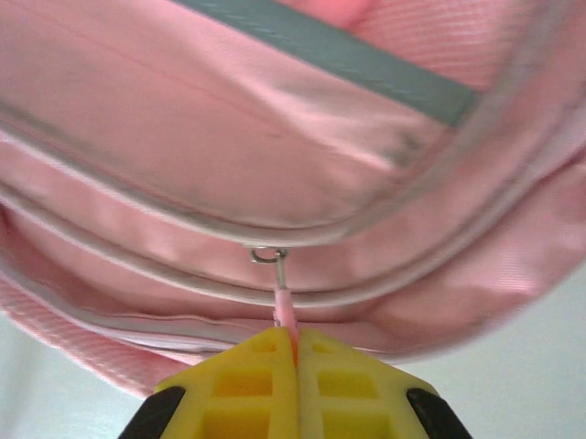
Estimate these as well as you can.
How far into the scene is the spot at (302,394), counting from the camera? 2.5 inches.
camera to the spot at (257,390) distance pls 2.9 inches.
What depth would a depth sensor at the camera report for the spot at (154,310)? 5.6 inches.
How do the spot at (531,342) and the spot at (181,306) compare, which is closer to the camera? The spot at (181,306).
